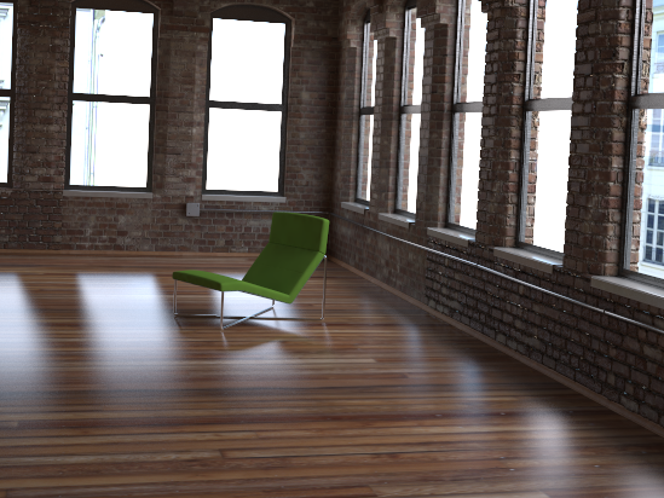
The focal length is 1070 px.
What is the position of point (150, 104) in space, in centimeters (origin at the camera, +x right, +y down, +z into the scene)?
(-201, -161, 1189)

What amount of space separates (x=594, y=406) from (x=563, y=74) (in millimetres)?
2265

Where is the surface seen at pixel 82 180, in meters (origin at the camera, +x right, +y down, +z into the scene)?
(-2.73, -0.75, 11.82)

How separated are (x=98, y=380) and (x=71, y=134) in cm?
619

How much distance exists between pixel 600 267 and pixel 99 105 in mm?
7133

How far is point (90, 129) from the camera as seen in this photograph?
1178cm

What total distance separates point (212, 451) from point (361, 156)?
7193 millimetres

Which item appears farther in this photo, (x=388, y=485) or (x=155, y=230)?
(x=155, y=230)

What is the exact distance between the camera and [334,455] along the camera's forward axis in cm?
486

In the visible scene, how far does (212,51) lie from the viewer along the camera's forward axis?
1201 cm

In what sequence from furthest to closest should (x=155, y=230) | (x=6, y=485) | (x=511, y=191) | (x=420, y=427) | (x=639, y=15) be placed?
(x=155, y=230) > (x=511, y=191) > (x=639, y=15) > (x=420, y=427) > (x=6, y=485)

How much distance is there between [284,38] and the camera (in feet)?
39.9

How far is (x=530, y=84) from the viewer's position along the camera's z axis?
743cm

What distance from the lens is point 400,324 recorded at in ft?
27.0

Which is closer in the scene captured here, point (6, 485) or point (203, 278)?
point (6, 485)

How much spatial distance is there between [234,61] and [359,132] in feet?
5.52

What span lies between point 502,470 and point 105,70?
27.2 ft

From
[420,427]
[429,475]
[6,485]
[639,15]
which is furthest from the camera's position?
[639,15]

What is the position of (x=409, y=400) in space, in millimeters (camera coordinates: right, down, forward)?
(424, 825, 5897)

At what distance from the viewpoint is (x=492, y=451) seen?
197 inches

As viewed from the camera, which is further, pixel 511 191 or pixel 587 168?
pixel 511 191

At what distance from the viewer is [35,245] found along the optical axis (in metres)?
11.6

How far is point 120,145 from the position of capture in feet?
39.0
